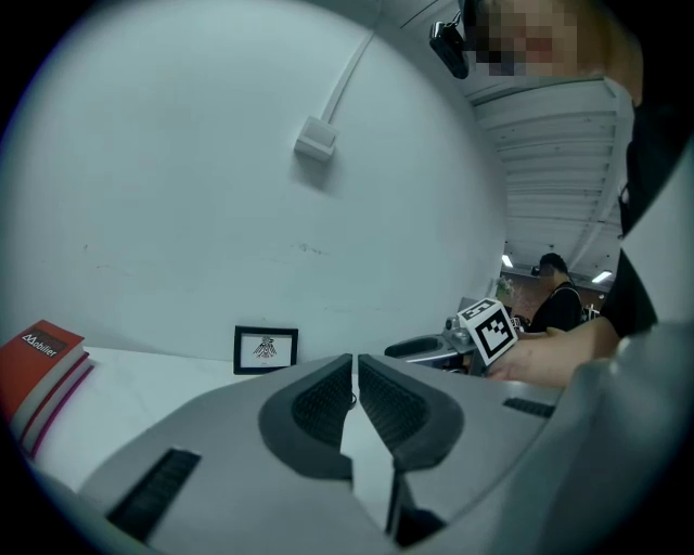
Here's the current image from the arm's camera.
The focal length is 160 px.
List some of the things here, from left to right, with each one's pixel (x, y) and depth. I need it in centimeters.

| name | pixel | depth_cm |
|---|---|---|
| black picture frame | [240, 332] | 32.5 |
| white wall switch box | [317, 139] | 30.4 |

